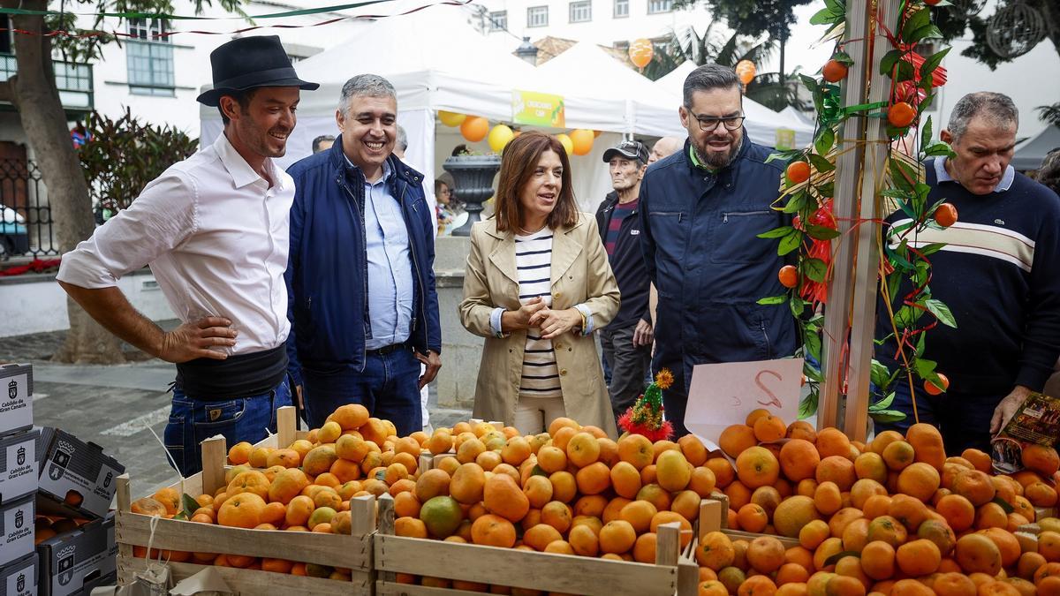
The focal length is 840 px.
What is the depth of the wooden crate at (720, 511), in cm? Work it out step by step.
Endpoints: (696, 532), (796, 538)
True size ~ 21.4 cm
Apparent size = sqrt((796 - 696)**2 + (538 - 532)**2) = 100 px
Depth = focal length * true size / apparent size = 840 * 21.4 / 100 = 179.8 cm
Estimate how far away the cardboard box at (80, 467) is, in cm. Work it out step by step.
Endpoints: (64, 430), (64, 513)
True size ~ 23.7 cm
Apparent size = 513 - 430 = 83 px
Depth = focal length * true size / apparent size = 840 * 23.7 / 83 = 239.9 cm
